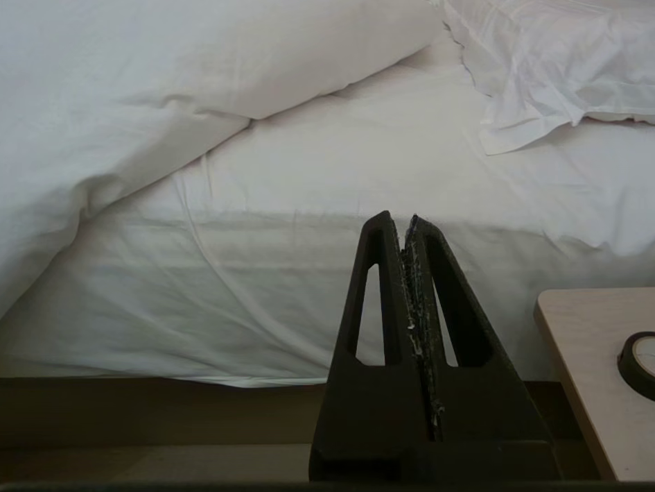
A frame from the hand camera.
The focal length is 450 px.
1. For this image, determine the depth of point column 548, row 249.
As far as I can tell, point column 548, row 249 is 411 millimeters from the camera.
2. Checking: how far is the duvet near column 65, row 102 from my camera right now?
Relative to the camera, the duvet near column 65, row 102 sits at a depth of 473 millimeters.
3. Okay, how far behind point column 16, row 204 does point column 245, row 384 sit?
Along the optical axis, point column 245, row 384 is offset behind point column 16, row 204 by 144 millimeters.
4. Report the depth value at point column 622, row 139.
From where the picture was taken, point column 622, row 139 is about 466 millimeters away.
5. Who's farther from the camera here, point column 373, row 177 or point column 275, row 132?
Comparing how far point column 373, row 177 and point column 275, row 132 are from the camera, the farther is point column 275, row 132.
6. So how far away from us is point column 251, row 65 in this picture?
Point column 251, row 65 appears at a camera distance of 511 millimeters.
